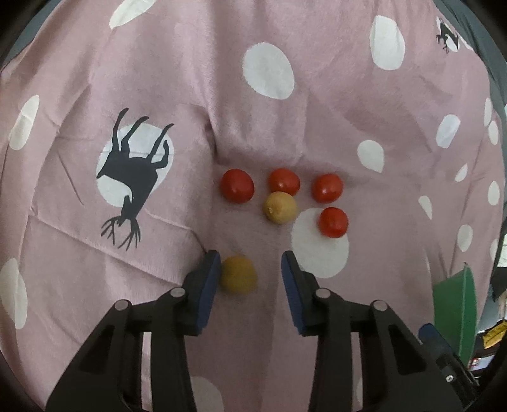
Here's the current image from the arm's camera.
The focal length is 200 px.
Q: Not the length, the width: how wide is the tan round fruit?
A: Around 2.9 cm across.
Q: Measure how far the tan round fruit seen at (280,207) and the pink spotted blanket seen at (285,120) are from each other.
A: roughly 8.8 cm
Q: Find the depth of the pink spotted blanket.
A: The depth is 17.5 cm.
